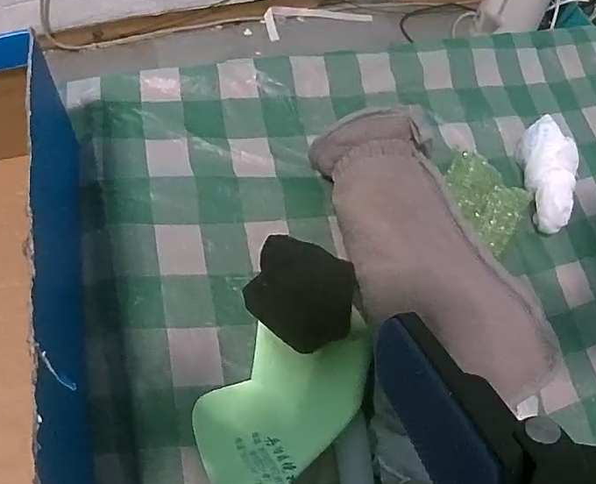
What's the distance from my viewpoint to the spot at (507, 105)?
Roughly 45.5 centimeters from the viewpoint.
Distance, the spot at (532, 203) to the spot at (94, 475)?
The distance is about 37.0 centimeters.
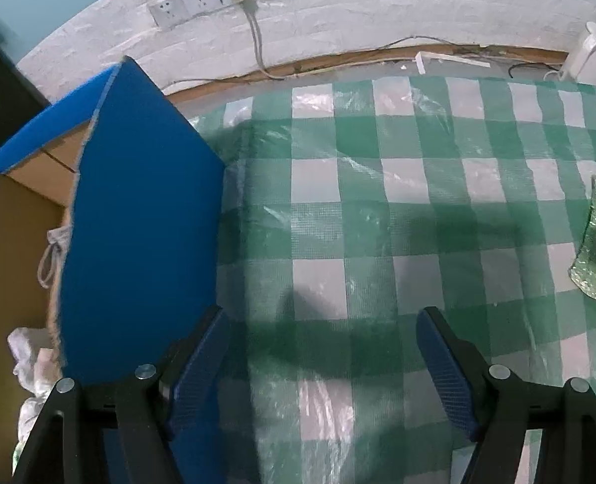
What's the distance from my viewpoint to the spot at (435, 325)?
Roughly 9.3 centimeters from the viewpoint.
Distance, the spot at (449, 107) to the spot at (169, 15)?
The distance is about 68.4 centimeters.
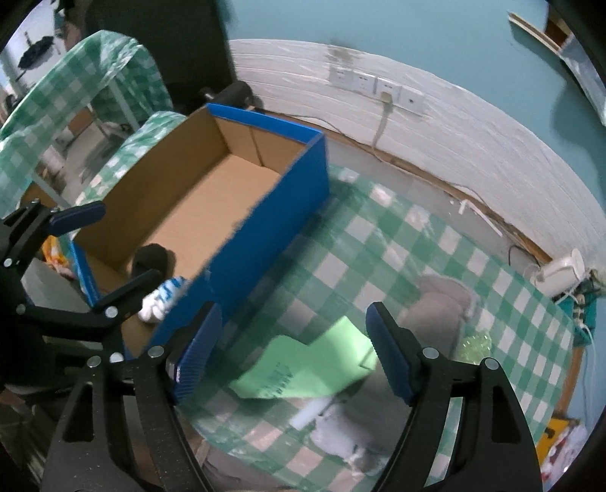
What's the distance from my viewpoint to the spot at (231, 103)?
Roughly 83.2 centimeters from the viewpoint.
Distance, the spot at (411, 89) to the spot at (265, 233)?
The distance is about 68.7 centimeters.
